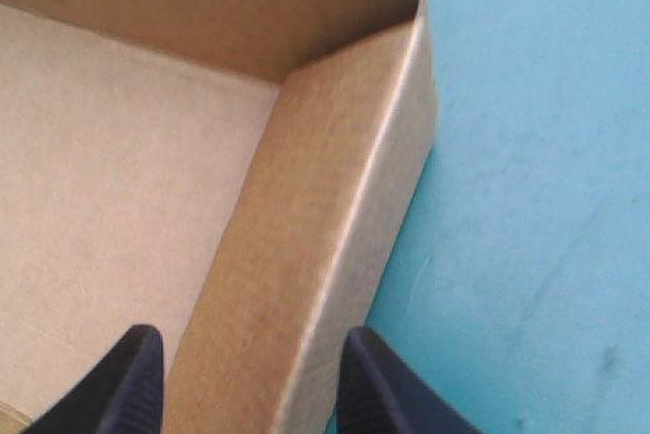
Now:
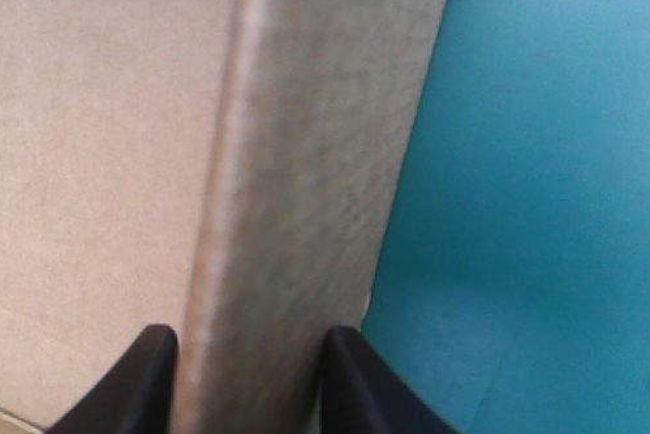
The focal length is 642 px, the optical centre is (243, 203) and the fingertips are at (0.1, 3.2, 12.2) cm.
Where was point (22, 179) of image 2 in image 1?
[121, 253]
